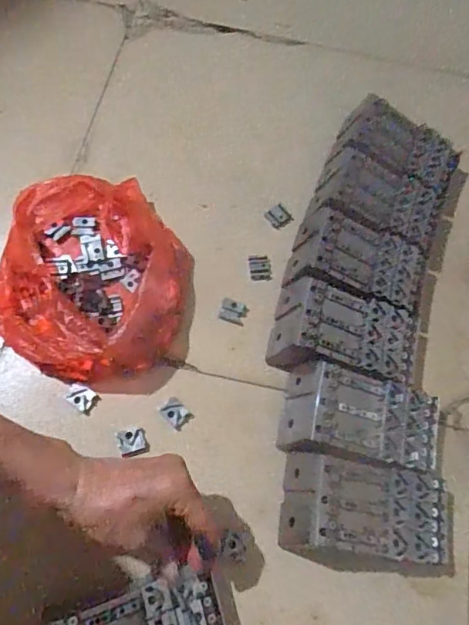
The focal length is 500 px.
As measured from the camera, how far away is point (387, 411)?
1.572ft

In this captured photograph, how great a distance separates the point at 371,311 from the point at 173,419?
0.228 m

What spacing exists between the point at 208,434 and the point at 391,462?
0.176m

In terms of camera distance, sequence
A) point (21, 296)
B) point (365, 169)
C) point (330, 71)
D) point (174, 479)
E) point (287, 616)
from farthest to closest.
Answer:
1. point (330, 71)
2. point (365, 169)
3. point (21, 296)
4. point (287, 616)
5. point (174, 479)

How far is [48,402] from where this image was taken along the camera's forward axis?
0.502 meters

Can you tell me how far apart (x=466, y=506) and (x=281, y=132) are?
52.5cm

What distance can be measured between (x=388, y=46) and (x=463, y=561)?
0.661 m

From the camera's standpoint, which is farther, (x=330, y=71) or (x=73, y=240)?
(x=330, y=71)

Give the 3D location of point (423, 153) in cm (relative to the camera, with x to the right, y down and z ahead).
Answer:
(22.3, -18.7, 59.0)

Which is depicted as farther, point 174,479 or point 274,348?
point 274,348

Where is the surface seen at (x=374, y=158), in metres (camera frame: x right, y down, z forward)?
(0.159, -0.175, 0.569)

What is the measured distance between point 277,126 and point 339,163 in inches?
7.19

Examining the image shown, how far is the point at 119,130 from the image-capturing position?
0.665 m

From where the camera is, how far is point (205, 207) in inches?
23.36

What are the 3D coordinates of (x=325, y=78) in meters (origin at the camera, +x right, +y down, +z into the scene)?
(0.131, -0.335, 0.719)

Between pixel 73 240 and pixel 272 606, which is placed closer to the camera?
pixel 272 606

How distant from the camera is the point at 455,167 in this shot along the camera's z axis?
601 mm

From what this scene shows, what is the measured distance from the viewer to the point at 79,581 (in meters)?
0.483

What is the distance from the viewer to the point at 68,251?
56.0 centimetres

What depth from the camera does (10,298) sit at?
508mm

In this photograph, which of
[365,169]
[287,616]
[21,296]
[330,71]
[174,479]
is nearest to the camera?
[174,479]

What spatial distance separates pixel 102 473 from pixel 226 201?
0.350 metres

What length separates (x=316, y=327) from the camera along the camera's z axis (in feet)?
1.599
